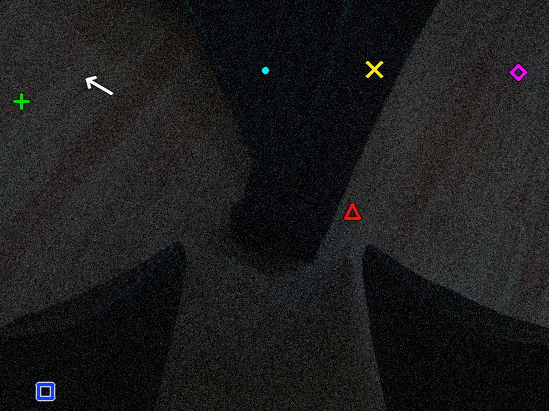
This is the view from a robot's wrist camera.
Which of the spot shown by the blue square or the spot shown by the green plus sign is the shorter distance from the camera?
the spot shown by the blue square
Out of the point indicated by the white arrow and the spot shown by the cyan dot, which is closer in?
the spot shown by the cyan dot
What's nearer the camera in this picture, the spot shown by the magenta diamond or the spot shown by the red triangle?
the spot shown by the red triangle
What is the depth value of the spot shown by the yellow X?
7.4 inches
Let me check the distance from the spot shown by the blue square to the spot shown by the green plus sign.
6.0 inches
